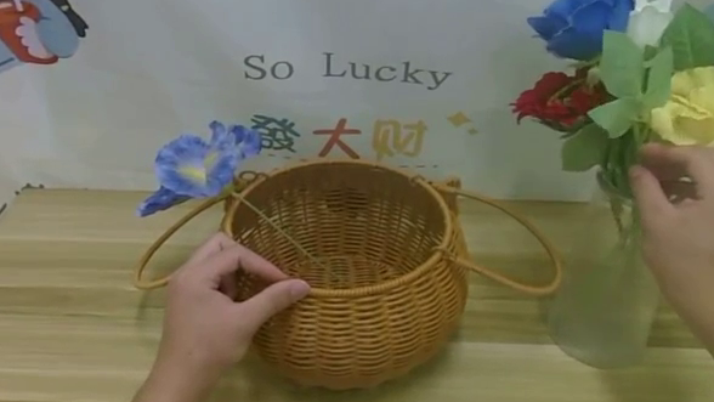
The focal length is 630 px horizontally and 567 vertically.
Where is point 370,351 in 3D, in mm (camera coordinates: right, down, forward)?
(9, 126, 508)

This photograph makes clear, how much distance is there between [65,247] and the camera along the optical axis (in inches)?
28.43

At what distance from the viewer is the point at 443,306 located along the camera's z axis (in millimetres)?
528

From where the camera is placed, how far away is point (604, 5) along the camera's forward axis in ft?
1.43

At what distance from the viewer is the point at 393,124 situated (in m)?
0.69

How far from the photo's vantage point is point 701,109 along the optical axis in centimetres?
45.3

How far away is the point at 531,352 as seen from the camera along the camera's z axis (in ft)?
2.02

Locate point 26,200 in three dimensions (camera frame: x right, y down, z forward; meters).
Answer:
(-0.418, -0.002, 0.786)

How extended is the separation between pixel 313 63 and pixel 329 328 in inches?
11.62

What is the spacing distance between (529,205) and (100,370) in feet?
1.46

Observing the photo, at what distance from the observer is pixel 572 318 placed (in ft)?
1.99

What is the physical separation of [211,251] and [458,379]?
258 mm

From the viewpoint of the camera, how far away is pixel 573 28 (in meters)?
0.44

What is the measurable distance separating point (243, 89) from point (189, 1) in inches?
4.80

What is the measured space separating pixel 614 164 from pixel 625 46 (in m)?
0.11

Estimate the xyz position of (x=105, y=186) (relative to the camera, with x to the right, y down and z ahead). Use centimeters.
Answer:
(-32.7, -2.2, 80.5)

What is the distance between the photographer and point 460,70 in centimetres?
62.1
